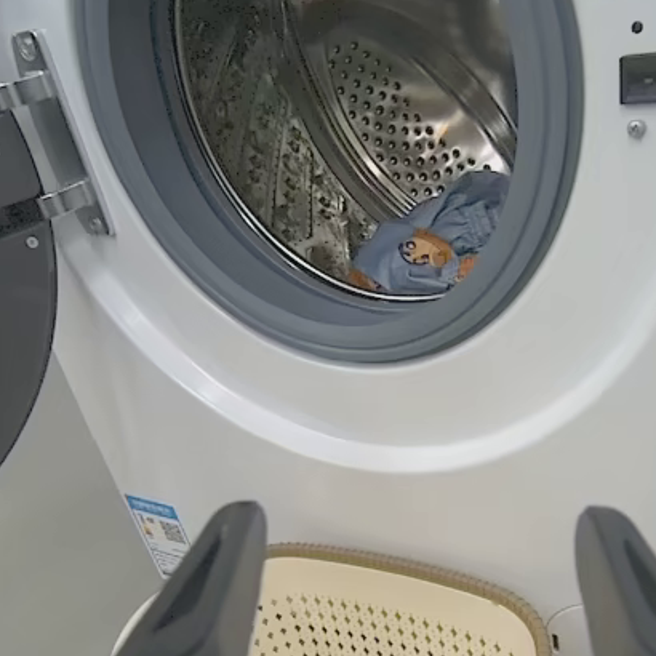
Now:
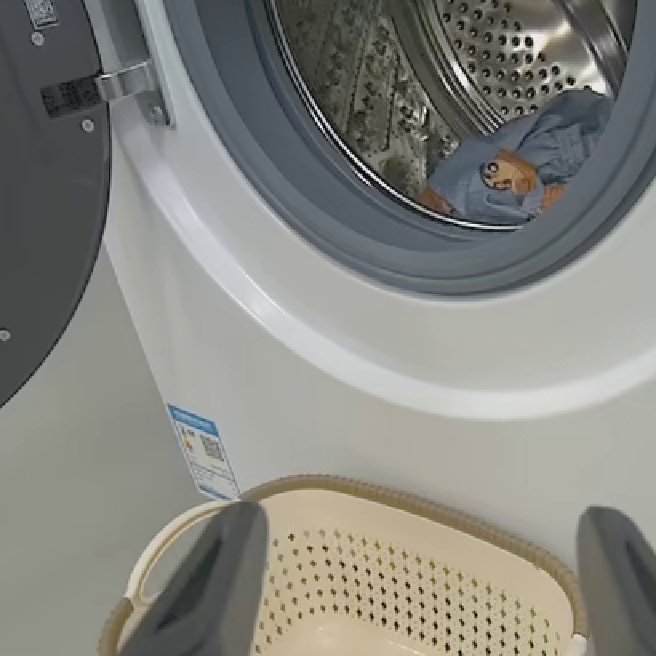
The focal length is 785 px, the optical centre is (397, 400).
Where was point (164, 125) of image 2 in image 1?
[104, 235]
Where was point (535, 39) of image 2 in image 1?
[434, 127]
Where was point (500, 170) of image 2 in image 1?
[417, 247]
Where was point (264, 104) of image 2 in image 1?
[196, 207]
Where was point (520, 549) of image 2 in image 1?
[478, 589]
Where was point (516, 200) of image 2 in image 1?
[434, 272]
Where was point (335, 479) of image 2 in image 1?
[296, 546]
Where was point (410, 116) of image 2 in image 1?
[328, 205]
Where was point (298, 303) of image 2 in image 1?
[245, 385]
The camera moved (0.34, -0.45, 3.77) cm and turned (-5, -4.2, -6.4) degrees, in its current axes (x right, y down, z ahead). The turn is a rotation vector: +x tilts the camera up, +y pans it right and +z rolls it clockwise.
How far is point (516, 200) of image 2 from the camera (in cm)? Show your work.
Same point in image 1: (434, 272)
Lens distortion: small
Corrected for the turn = (434, 272) rotated by (5, 4.2, 6.4) degrees = (511, 208)
Parallax in y = 208 - 200 = 8 px, too small to triangulate
Depth ≈ 52.2 cm
